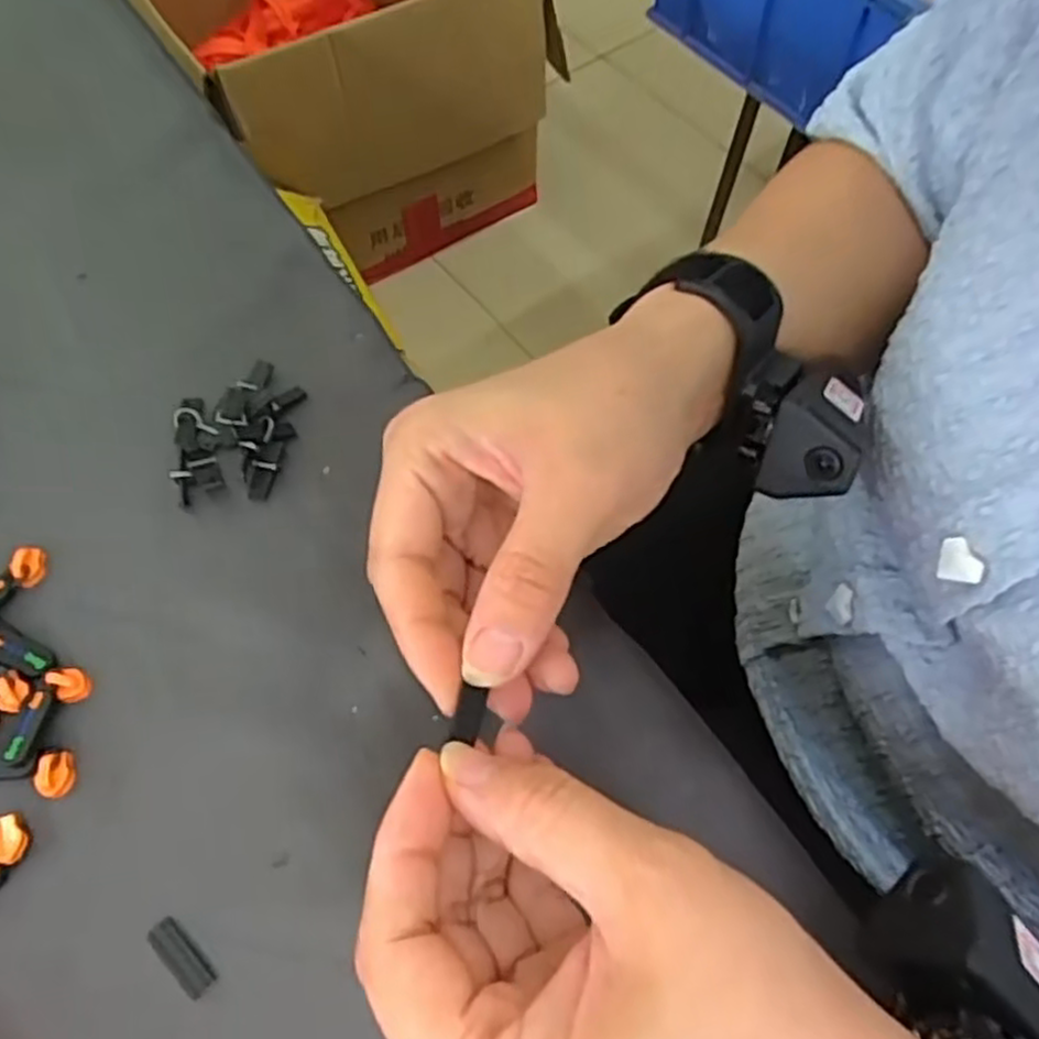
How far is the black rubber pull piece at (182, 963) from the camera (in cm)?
23.6
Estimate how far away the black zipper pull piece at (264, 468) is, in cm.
31.1
